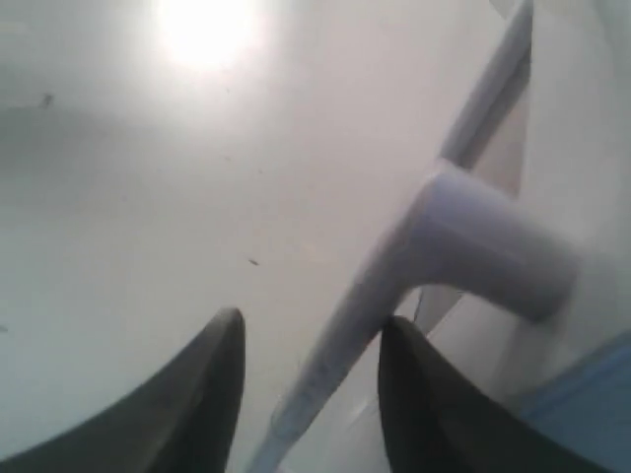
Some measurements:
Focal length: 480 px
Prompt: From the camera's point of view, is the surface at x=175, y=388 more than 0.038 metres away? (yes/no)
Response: Yes

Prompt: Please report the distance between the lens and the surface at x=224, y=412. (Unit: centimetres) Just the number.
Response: 9.7

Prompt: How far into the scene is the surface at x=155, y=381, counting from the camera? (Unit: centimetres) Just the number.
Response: 7.9

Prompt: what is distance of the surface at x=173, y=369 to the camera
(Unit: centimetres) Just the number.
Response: 8.7

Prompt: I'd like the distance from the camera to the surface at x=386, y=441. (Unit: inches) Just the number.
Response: 4.2

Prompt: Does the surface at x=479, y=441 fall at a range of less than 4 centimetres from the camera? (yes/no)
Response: No

